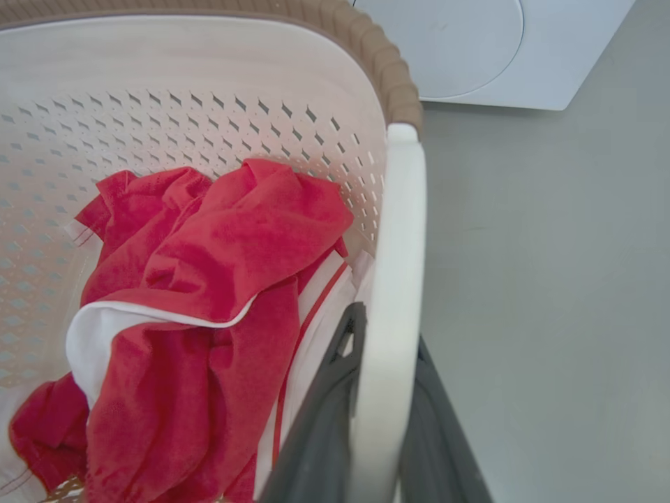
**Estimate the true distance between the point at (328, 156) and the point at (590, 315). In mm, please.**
I'd say 194 mm.

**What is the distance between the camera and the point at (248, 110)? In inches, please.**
That's 6.6 in.

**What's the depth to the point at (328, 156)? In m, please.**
I'd say 0.165 m.

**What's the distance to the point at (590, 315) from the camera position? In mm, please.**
Its depth is about 204 mm.

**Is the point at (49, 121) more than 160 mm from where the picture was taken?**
Yes

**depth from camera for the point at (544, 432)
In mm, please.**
Estimated at 187 mm.

